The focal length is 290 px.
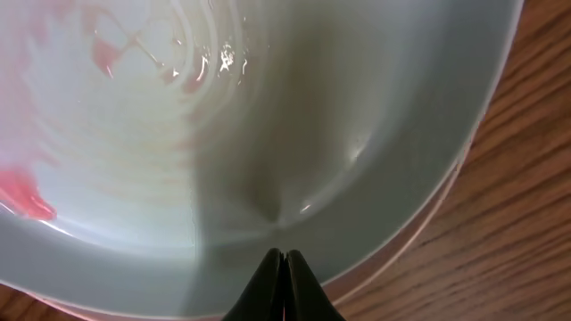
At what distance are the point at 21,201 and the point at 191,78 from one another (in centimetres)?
8.6

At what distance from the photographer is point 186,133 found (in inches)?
4.20

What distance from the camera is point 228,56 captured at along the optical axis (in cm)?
9.8

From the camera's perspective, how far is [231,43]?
97 mm

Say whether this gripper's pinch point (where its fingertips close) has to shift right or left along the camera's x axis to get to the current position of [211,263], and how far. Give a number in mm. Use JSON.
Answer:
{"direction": "left", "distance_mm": 30}

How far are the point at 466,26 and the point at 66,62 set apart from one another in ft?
0.437

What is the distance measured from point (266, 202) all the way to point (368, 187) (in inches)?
1.58

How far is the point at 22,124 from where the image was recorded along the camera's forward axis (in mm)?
105

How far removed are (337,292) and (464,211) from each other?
0.210 feet

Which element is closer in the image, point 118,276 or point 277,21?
point 277,21

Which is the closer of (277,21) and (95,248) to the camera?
(277,21)

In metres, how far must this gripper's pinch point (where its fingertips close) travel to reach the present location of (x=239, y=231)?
0.030

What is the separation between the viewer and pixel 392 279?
12.7 centimetres

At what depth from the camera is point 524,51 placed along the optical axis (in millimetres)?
95

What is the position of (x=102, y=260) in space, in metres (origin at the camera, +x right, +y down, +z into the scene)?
(-0.076, 0.043, 0.121)

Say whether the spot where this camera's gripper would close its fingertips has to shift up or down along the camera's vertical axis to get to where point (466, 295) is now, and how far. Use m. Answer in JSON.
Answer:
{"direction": "down", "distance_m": 0.026}

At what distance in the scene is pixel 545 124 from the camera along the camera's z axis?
0.102 m

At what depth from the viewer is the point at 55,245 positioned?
117 millimetres

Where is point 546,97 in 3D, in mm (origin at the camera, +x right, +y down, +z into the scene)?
(91, -21, 99)

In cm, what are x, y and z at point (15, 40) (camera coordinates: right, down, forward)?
(-8.9, -4.0, 9.6)

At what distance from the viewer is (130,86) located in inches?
3.98

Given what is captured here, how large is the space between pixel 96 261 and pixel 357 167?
11.4 cm

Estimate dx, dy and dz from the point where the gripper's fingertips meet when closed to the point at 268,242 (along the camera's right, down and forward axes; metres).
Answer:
(-0.006, -0.001, 0.023)

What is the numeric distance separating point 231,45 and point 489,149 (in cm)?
10.0

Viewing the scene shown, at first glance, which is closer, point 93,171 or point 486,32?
point 486,32
